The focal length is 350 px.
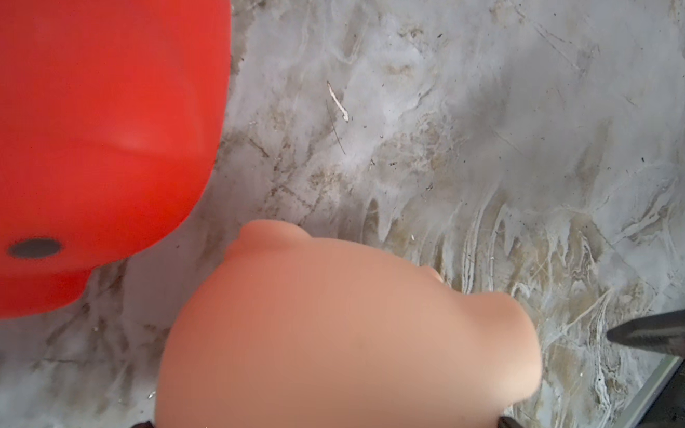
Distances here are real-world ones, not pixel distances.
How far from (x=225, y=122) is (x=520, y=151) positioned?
18.2 centimetres

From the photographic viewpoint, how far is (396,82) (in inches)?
7.45

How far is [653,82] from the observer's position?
0.299m

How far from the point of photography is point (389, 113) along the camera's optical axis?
187mm

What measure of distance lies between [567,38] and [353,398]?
27.3cm

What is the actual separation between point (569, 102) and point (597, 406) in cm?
21.7

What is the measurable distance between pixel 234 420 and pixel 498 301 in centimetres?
7.4

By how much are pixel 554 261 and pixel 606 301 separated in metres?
0.070

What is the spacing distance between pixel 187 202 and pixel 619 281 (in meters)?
0.328

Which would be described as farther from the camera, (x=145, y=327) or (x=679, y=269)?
(x=679, y=269)

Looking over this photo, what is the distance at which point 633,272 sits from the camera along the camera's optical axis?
0.292m

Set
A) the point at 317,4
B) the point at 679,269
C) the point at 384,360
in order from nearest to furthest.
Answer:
the point at 384,360 < the point at 317,4 < the point at 679,269

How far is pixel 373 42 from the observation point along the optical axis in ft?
0.600

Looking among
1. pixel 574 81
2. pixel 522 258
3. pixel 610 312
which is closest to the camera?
pixel 522 258

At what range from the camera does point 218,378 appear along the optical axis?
7.4 centimetres

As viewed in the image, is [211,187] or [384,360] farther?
[211,187]

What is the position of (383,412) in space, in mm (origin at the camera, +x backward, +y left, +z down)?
(-74, -9, 41)

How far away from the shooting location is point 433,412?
0.078 metres

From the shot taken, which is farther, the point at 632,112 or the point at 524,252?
the point at 632,112

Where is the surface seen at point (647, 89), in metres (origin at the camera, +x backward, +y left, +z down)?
(-0.295, -0.238, -0.090)

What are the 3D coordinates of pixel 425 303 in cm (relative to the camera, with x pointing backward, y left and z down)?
(-9.1, -2.1, 2.2)

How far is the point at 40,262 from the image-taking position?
6.2 cm

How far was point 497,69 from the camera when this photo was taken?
0.726 ft
